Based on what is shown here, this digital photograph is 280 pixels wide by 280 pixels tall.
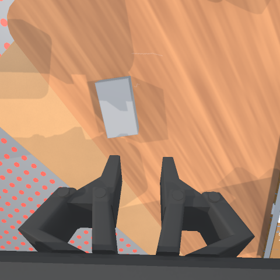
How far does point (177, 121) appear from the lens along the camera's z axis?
16.0 centimetres

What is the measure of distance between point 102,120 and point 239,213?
0.15 metres

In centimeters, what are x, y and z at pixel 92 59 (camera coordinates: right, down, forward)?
(-3.3, -5.6, 14.5)

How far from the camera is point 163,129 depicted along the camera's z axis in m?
0.16

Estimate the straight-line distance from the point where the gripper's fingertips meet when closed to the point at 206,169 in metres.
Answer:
0.09

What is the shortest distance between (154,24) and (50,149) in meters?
0.12

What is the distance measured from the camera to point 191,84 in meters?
0.15

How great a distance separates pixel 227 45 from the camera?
138 mm

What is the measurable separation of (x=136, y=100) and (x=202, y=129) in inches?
2.24

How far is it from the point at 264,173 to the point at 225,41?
115 millimetres

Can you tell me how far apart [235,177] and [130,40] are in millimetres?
140

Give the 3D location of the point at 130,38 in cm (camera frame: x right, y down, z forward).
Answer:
(-0.6, -6.8, 13.9)

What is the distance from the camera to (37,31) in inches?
5.52

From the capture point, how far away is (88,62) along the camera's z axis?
14.6 cm

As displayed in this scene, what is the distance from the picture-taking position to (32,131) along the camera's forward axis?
6.63 inches

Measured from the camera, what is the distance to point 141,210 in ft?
0.64

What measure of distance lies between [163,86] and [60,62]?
2.89 inches

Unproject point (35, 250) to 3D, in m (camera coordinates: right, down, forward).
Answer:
(-0.541, 0.573, 1.099)

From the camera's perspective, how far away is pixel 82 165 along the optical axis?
0.587ft
